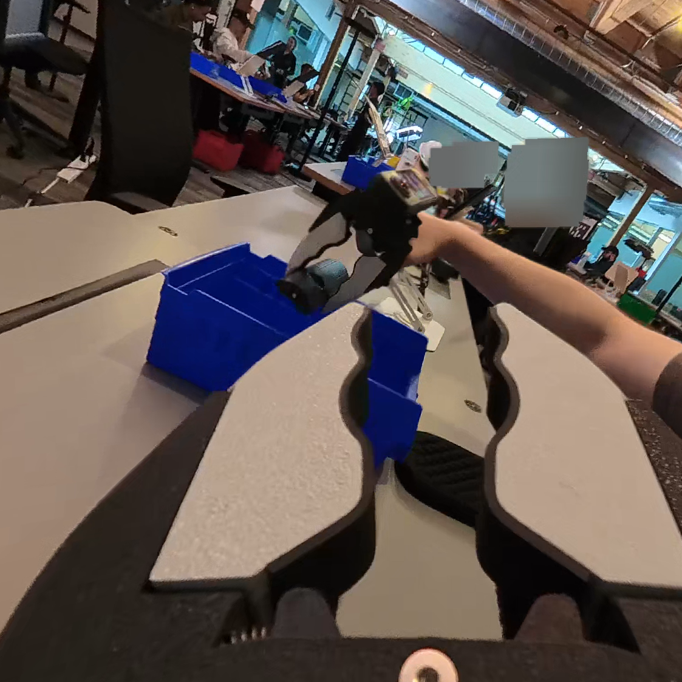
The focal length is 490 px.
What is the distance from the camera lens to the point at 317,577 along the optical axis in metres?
0.070

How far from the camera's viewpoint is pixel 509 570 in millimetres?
69

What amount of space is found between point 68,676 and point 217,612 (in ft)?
0.049

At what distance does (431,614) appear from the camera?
397 mm

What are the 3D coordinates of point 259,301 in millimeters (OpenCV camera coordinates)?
(-97, -53, 695)

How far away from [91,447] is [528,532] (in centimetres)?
41.7

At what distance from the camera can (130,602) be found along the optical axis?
0.065 m

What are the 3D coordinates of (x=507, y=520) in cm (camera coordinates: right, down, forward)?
(2.5, 2.6, 6.7)

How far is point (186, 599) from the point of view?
65mm

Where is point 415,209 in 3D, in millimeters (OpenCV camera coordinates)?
(77, -124, 458)

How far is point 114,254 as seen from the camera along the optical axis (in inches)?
28.74

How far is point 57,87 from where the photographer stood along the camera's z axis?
453.4 centimetres

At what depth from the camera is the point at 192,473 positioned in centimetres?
8.2

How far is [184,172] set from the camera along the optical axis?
1.698m
